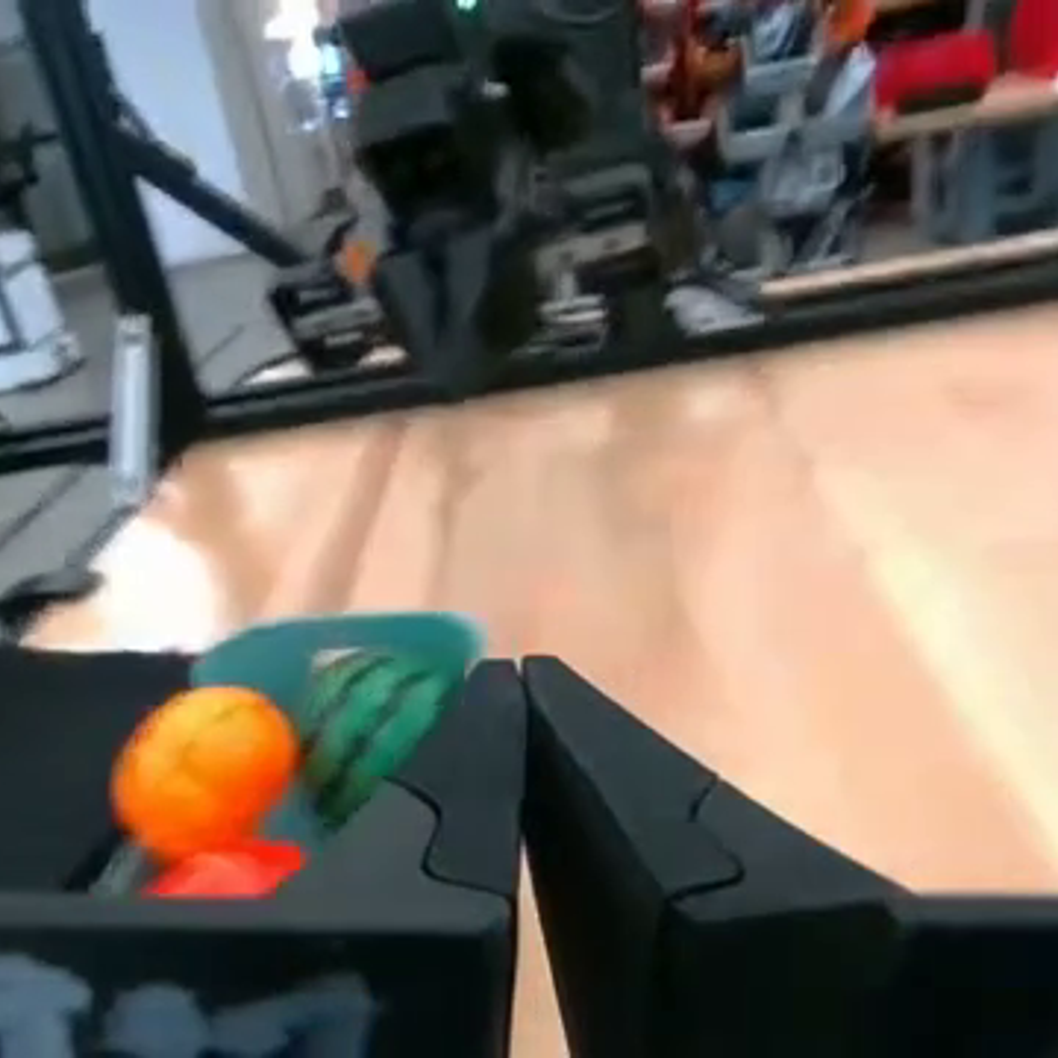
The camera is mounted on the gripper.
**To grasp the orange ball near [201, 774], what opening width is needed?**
5.1 centimetres

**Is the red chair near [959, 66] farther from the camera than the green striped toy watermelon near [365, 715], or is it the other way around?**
the red chair

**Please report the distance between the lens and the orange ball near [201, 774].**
26.4 centimetres

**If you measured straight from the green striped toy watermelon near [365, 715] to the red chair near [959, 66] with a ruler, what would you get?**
239.5 centimetres

